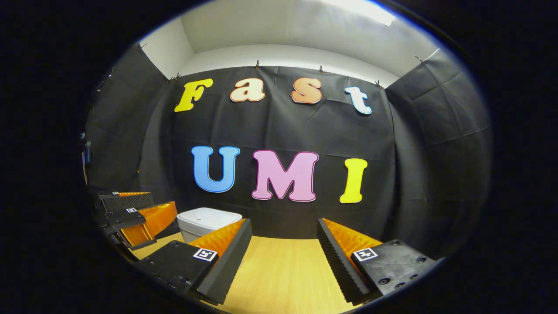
Point [377, 188] lies at roughly 73.3 cm from the camera.
The distance separating point [174, 130] and point [386, 149] is roughly 149.7 cm.
The estimated depth of point [174, 130] from the camera is 74.5 cm.
The camera sees point [226, 79] at a depth of 79.0 cm.
Taking depth into account, point [377, 188] and point [339, 118] are 57.0 cm apart.
Looking through the camera, point [202, 97] is about 77.1 cm away.
